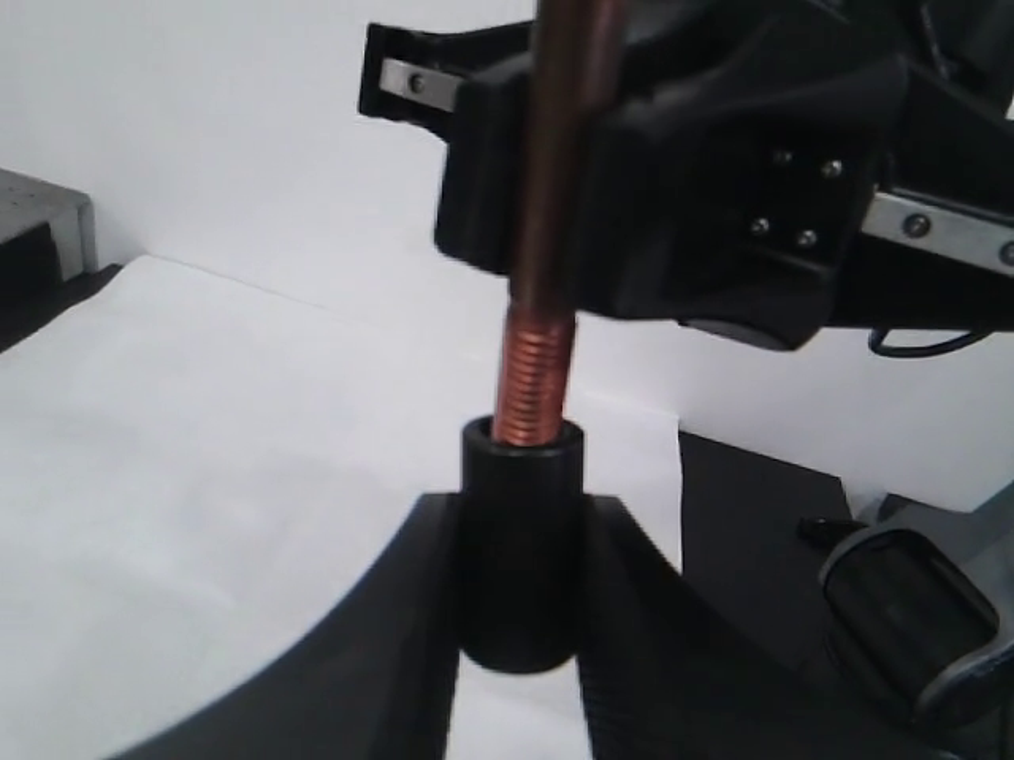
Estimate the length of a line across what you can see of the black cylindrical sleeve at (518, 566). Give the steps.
Actual span ≈ 3.2 cm
Endpoints: (514, 672), (524, 448)
Span in the image = √((524 − 514)² + (672 − 448)²) = 224 px
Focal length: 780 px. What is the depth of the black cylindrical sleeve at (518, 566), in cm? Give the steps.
Depth = focal length × actual span ÷ span in the image = 780 × 3.2 ÷ 224 = 11.1 cm
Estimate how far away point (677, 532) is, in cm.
64.8
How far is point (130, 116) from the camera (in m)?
0.688
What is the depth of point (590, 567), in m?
0.097
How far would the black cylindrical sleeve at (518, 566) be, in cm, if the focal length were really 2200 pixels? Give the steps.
Depth = focal length × actual span ÷ span in the image = 2200 × 3.2 ÷ 224 = 31.4 cm
